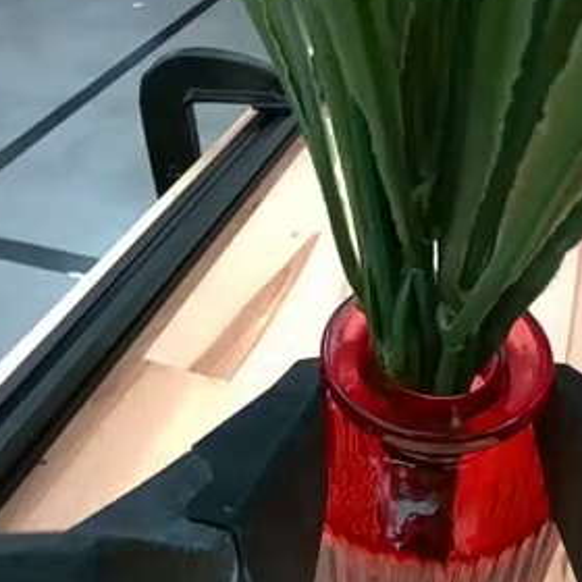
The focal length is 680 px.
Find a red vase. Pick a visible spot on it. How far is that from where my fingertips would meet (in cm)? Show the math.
Where the fingertips would meet: at (435, 400), depth ≈ 11.0 cm
Red vase: at (437, 547), depth ≈ 9.4 cm
Forward = object depth − fingertip depth = 9.4 − 11.0 = -1.6 cm
Right of the fingertips ≈ -0.1 cm
Down from the fingertips ≈ 1.8 cm
Total distance = √(forward² + right² + down²) = √((-1.6)² + (-0.1)² + 1.8²) = 2.4 cm
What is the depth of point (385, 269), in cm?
8.2
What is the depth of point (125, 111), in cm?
210.8
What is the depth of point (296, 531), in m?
0.081
